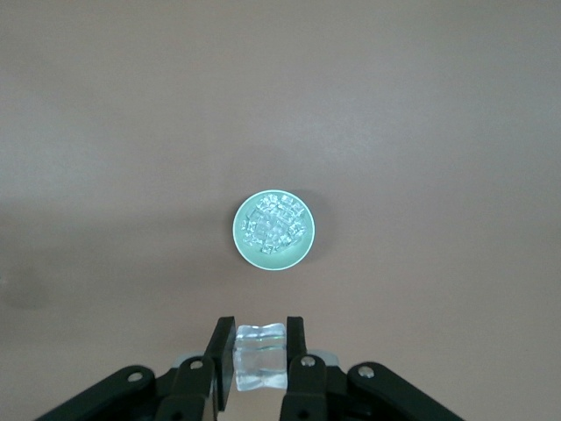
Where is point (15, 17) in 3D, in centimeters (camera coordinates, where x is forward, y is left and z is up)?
(56.4, 44.6, 32.5)

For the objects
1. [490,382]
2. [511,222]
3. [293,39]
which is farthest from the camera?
[490,382]

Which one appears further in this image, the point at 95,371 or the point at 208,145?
the point at 95,371

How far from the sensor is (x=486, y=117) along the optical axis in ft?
1.90

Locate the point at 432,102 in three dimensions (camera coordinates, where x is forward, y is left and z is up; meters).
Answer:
(0.577, -0.257, 0.188)

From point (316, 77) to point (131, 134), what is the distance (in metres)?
0.33

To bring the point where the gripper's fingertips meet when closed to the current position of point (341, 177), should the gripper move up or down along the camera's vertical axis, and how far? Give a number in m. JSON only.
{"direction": "up", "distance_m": 0.120}

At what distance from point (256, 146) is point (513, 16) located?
47.7 centimetres

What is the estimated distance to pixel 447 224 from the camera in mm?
605

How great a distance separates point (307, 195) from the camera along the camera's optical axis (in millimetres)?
600

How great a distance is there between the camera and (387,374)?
0.11 meters

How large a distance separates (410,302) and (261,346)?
555 mm

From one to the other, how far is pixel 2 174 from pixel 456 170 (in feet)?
2.64

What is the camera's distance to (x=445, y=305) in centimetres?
62.5

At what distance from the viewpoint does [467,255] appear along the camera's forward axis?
2.008 ft

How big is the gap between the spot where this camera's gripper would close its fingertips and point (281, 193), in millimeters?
410

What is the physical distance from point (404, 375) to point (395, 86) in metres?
0.53

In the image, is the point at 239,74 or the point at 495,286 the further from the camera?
the point at 495,286

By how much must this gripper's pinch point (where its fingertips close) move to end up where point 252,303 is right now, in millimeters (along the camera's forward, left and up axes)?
(464, 46, -109)

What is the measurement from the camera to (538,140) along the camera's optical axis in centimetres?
58.4

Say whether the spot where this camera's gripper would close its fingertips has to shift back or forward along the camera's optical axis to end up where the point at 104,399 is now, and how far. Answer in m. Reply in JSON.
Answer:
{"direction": "back", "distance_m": 0.067}

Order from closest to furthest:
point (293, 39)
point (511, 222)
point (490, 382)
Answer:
point (293, 39) < point (511, 222) < point (490, 382)

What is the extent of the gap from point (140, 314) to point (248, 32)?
539mm

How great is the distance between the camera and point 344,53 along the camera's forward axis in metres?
0.57

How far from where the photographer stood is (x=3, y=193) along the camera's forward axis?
605 mm

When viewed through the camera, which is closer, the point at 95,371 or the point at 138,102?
the point at 138,102

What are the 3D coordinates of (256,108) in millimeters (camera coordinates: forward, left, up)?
(581, 45, 178)
